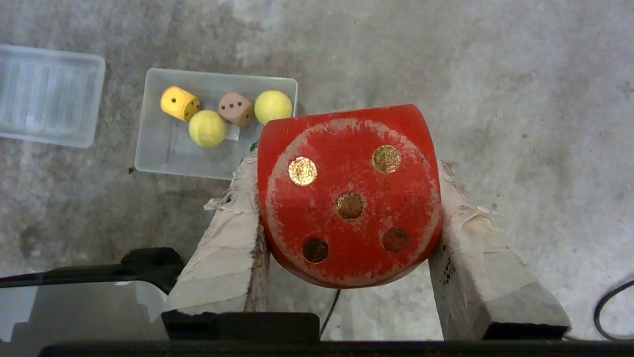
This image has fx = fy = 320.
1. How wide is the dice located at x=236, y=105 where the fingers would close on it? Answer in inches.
2.5 inches
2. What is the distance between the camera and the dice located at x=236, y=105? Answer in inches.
22.0 inches
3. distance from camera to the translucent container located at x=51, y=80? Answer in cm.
64.2 centimeters
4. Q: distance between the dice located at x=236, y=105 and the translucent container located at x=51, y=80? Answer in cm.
41.4 centimeters
